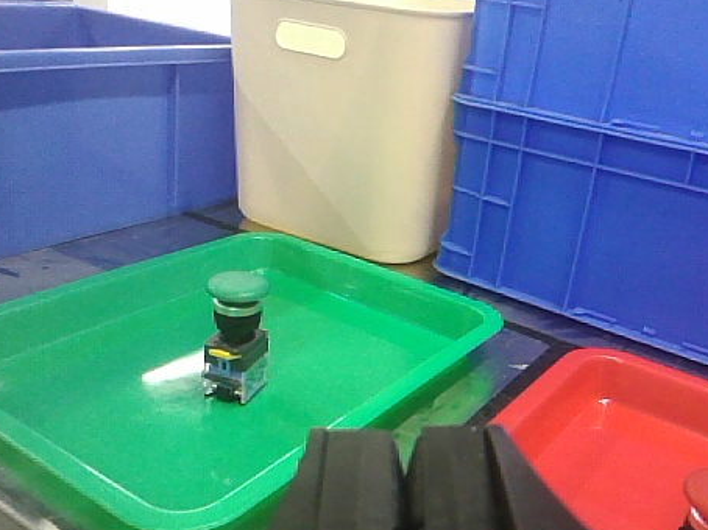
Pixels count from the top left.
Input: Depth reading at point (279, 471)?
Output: 38.0 cm
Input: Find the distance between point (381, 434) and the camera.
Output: 11.0 cm
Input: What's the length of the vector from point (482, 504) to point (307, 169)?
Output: 65.8 cm
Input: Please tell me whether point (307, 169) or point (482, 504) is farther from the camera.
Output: point (307, 169)
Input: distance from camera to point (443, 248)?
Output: 70.6 cm
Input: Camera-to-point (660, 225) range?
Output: 57.9 cm
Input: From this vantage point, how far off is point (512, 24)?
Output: 61.5 cm
